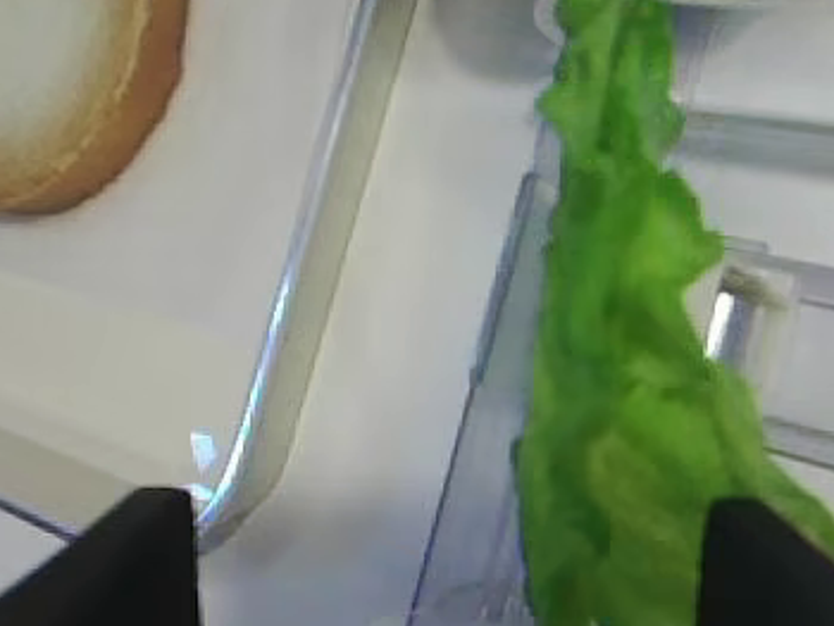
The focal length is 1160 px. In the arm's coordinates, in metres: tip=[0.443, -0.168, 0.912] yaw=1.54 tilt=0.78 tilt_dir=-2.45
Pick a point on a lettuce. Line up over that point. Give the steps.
Lettuce: at (644, 434)
Spot straight below the gripper: (592, 546)
Gap right in the picture ≈ 0.010 m
Gap up in the picture ≈ 0.014 m
Picture right, in the arm's axes = (cos(yaw), sin(yaw)) = (cos(1.54), sin(1.54)) = (0.031, 1.000)
Picture up, in the arm's axes = (-sin(yaw), cos(yaw)) = (-1.000, 0.031)
Move = gap right * picture right + gap up * picture up = 0.010 * (0.031, 1.000) + 0.014 * (-1.000, 0.031) = (-0.014, 0.010) m
Target = tip + move = (0.443, -0.168) + (-0.014, 0.010) = (0.429, -0.158) m
Distance to move = sqrt((-0.014)^2 + 0.010^2) = 0.017 m
Lined up before moving (within 0.02 m)? 0.017 < 0.02, so yes
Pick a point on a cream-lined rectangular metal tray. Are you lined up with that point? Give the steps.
Cream-lined rectangular metal tray: at (106, 348)
Spot straight below the gripper: (592, 546)
Gap right in the picture ≈ -0.164 m
Gap up in the picture ≈ 0.045 m
Picture right, in the arm's axes = (cos(yaw), sin(yaw)) = (cos(1.54), sin(1.54)) = (0.031, 1.000)
Picture up, in the arm's axes = (-sin(yaw), cos(yaw)) = (-1.000, 0.031)
Move = gap right * picture right + gap up * picture up = -0.164 * (0.031, 1.000) + 0.045 * (-1.000, 0.031) = (-0.050, -0.163) m
Target = tip + move = (0.443, -0.168) + (-0.050, -0.163) = (0.393, -0.331) m
Distance to move = sqrt((-0.050)^2 + (-0.163)^2) = 0.170 m
Lined up (within 0.02 m)? 0.170 >= 0.02, so no
